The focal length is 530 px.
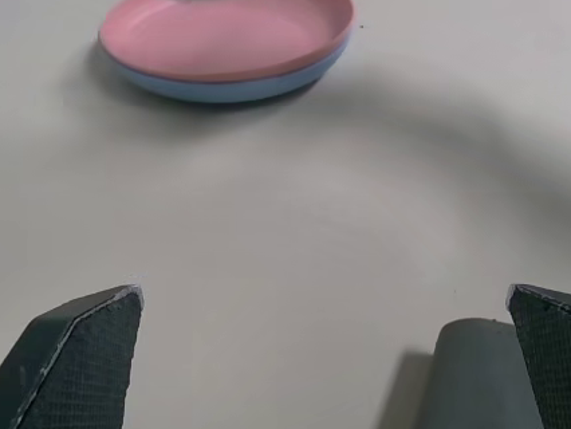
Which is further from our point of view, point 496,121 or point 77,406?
point 496,121

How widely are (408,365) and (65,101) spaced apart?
12.04 inches

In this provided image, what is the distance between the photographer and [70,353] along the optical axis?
0.228 feet

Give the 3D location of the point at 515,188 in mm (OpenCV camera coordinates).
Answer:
(131, -15, 304)

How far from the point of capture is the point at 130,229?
282mm

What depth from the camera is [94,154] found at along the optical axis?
335mm

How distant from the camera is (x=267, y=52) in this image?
1.387 ft

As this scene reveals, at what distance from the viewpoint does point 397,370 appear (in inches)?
8.51

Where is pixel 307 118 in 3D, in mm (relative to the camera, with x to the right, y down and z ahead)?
(15, -64, 362)

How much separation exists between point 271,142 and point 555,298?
0.265m

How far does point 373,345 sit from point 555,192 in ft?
0.504

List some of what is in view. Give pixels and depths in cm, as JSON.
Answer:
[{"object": "light blue plate", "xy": [231, 89], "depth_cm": 35.5}]

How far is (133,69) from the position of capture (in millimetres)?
368

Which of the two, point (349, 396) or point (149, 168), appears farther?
point (149, 168)

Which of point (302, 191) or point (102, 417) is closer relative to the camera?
point (102, 417)

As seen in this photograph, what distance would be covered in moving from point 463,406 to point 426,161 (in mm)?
181

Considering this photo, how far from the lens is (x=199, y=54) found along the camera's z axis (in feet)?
1.392

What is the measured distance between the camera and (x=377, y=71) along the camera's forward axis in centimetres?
40.9
